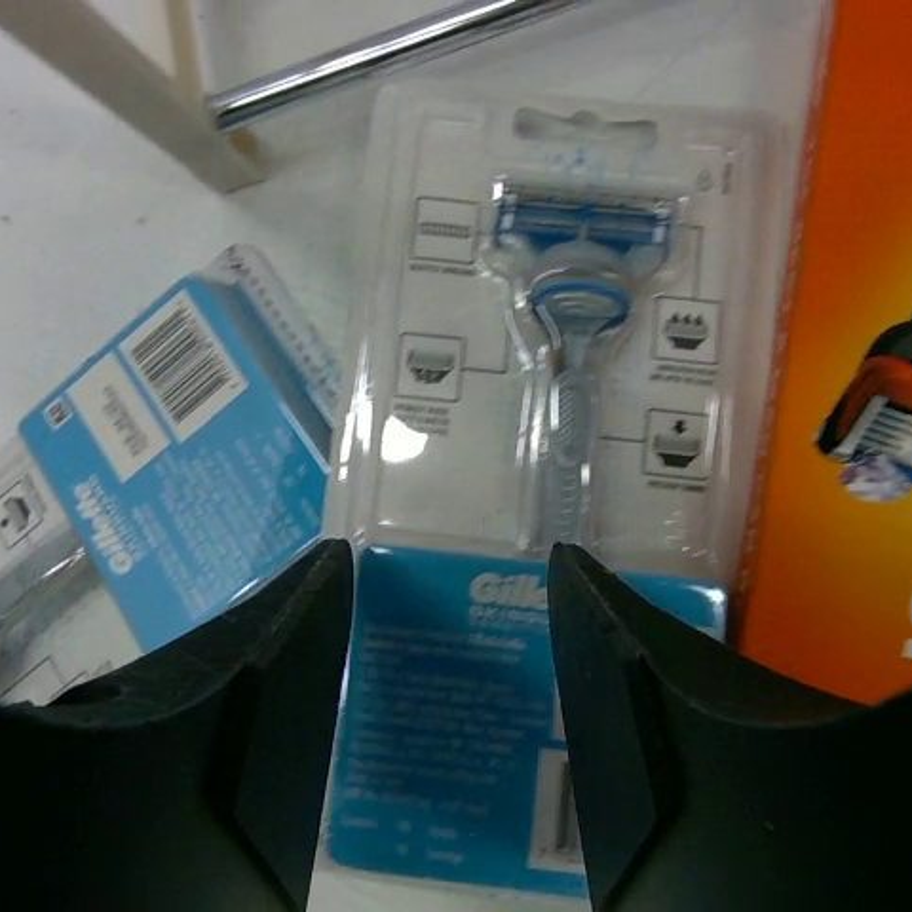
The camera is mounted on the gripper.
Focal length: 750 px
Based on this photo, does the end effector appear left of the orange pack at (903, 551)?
Yes.
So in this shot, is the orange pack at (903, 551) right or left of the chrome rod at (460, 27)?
Right.
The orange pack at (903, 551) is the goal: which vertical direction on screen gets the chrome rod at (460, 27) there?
Down.
